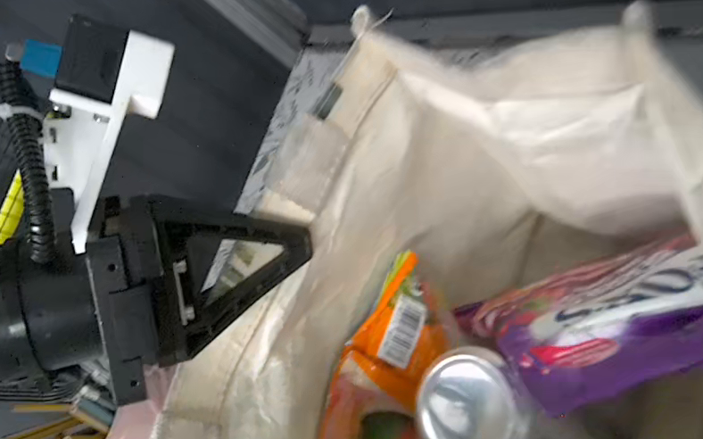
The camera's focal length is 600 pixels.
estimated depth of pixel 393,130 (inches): 12.3
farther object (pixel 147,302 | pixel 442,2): pixel 442,2
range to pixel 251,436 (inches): 11.9
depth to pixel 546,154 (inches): 10.4
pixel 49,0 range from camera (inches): 21.9
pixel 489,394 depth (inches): 11.4
